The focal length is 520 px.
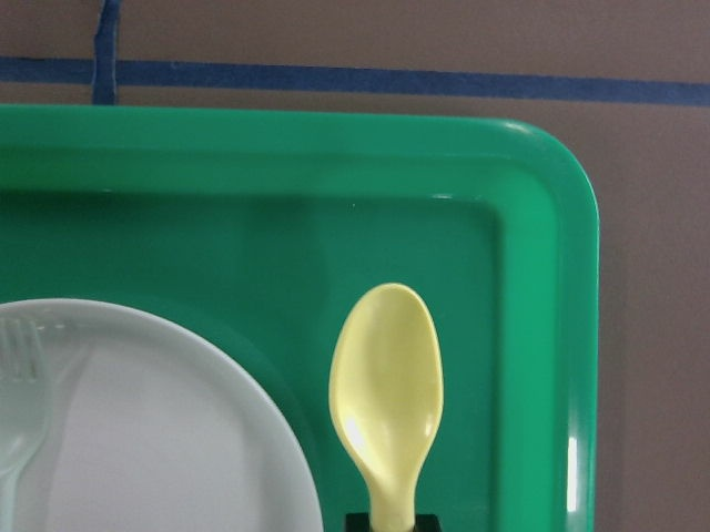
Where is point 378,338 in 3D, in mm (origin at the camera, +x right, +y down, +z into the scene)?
(7, 22, 161)

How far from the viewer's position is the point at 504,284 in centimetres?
21.2

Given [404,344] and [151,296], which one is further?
[151,296]

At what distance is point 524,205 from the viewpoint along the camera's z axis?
20.4 centimetres

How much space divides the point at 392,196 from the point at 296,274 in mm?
49

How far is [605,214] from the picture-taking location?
8.60 inches

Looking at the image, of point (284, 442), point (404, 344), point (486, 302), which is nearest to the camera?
point (404, 344)

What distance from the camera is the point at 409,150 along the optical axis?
0.187 meters

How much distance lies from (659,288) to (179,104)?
21.3 centimetres

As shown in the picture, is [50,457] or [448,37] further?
[448,37]

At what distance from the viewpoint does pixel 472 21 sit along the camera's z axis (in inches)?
8.40

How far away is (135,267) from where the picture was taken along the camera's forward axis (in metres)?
0.200

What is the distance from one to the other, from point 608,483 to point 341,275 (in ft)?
0.473

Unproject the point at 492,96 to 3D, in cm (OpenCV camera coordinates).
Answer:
(5.6, -7.1, 21.4)

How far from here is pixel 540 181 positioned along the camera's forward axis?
191mm

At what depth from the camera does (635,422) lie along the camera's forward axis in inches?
8.64

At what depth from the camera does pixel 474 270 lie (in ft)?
0.693

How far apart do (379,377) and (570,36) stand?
6.56 inches

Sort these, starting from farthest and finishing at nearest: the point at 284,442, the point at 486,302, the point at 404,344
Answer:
1. the point at 486,302
2. the point at 284,442
3. the point at 404,344

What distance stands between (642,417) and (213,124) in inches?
8.25

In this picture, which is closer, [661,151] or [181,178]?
[181,178]

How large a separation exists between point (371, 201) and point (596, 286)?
9.2cm

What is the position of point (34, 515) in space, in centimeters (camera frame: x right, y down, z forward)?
(-11.8, 9.1, 18.9)
